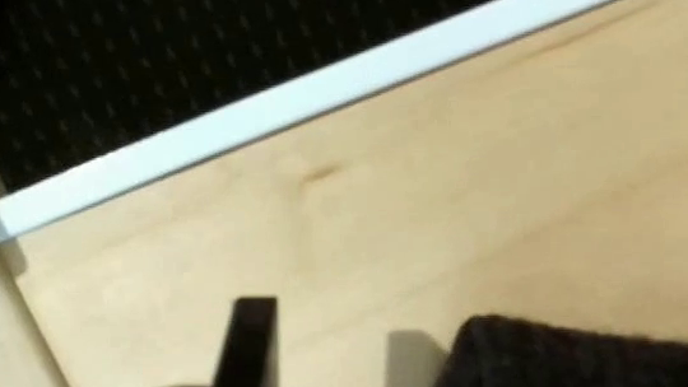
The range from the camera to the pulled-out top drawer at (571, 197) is 204 millimetres.
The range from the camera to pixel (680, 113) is 199 millimetres.
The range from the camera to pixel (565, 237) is 206 millimetres.
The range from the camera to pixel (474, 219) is 205 millimetres.
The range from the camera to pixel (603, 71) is 197 millimetres.
